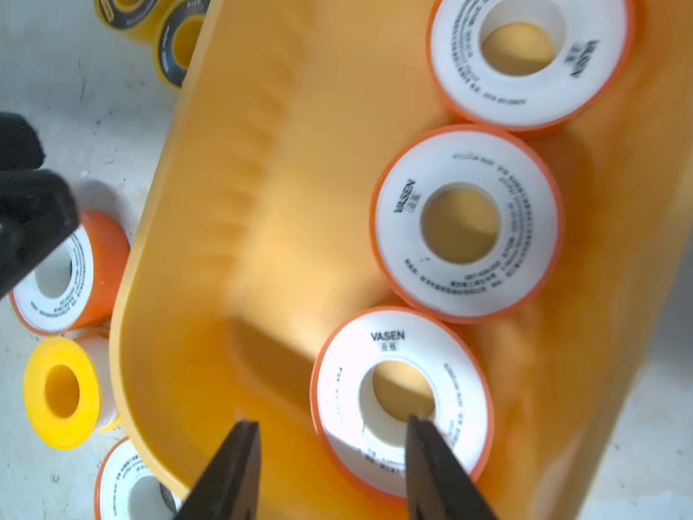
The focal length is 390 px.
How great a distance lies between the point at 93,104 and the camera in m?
0.24

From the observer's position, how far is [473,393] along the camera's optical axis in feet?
0.50

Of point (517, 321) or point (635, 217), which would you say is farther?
point (517, 321)

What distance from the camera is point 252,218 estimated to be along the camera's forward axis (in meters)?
0.19

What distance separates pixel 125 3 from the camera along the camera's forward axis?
0.21 metres

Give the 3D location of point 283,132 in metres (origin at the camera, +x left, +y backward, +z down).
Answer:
(0.031, -0.188, -0.059)

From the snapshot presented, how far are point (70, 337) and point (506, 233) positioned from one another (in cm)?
24.1

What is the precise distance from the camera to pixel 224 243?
0.18m

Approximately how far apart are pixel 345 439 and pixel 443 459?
9.9 cm

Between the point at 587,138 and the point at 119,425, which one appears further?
the point at 119,425

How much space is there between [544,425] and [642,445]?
5.0 centimetres

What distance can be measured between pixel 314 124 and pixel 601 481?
18.2 cm

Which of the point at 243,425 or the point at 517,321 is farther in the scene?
the point at 517,321

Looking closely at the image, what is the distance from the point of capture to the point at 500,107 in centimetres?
14.6

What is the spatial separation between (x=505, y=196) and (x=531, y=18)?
0.07 metres

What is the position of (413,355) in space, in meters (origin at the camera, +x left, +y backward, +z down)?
(-0.025, -0.159, 0.034)

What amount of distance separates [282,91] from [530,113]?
10.7 centimetres

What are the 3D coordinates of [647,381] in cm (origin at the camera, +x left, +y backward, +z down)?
(-11.4, -16.4, 4.2)

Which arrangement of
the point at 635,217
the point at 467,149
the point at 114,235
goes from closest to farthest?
the point at 635,217
the point at 467,149
the point at 114,235

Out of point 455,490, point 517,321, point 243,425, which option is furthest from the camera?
point 517,321

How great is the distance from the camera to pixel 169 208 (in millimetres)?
146

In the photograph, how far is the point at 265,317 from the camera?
0.655 feet

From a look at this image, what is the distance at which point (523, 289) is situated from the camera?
14.8cm
